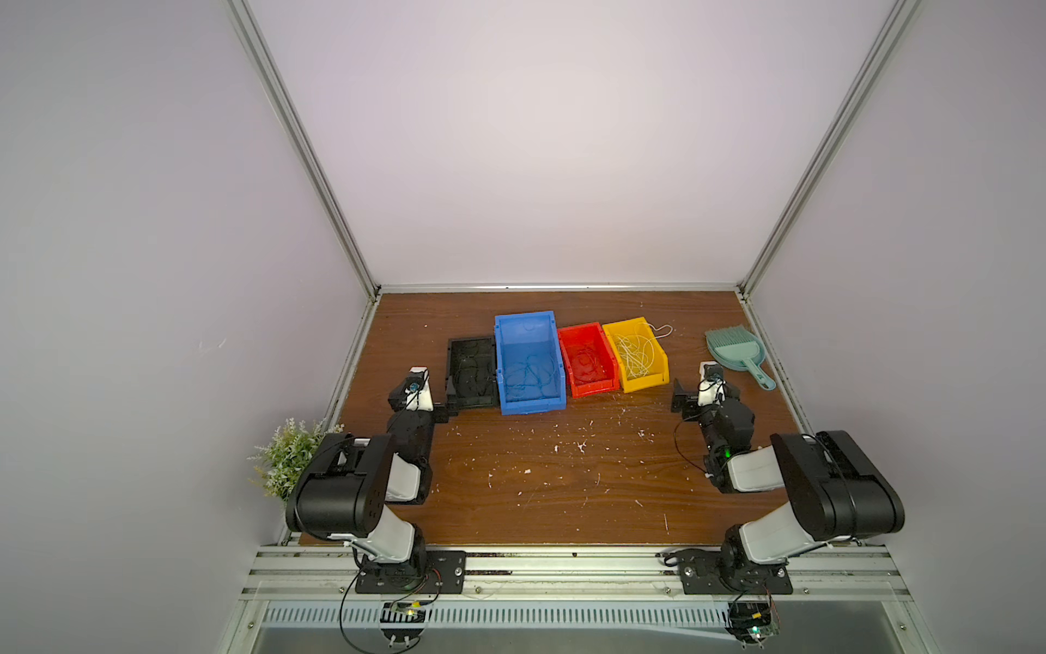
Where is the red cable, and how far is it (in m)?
(587, 365), 1.054 m
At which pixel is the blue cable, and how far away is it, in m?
(536, 376), 1.037 m
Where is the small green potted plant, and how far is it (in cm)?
(280, 460), 72.2 cm
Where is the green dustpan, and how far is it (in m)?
(728, 347), 1.076 m
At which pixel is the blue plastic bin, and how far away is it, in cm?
(530, 362), 106.5 cm
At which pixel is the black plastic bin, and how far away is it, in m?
(473, 383), 1.025 m
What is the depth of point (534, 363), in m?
1.07
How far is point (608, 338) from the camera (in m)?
1.02
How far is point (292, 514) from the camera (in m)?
0.45
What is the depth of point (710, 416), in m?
0.80
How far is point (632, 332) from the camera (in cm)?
107.3
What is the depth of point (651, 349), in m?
1.01
